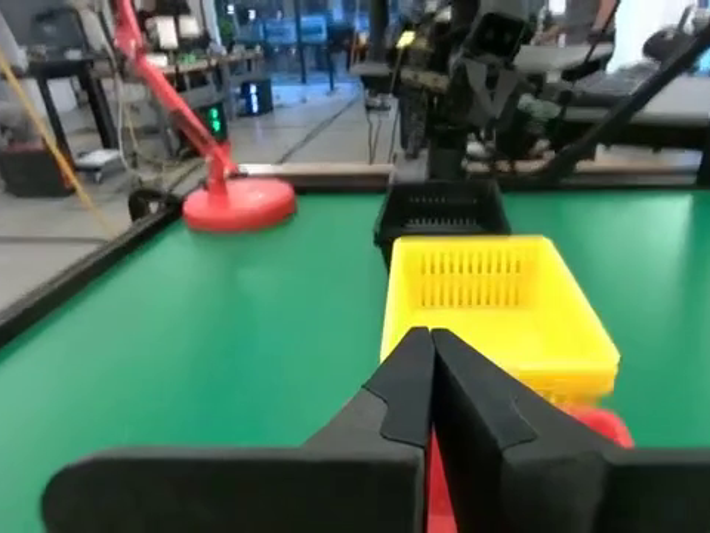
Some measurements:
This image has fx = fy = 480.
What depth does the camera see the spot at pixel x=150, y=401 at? Around 34.0 cm.
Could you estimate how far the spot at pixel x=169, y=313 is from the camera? Around 44.9 cm.
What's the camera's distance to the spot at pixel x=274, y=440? Around 29.7 cm.
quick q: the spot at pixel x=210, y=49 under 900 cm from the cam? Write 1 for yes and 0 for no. 1
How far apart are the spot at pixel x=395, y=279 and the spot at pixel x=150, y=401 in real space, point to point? Around 19.1 cm.
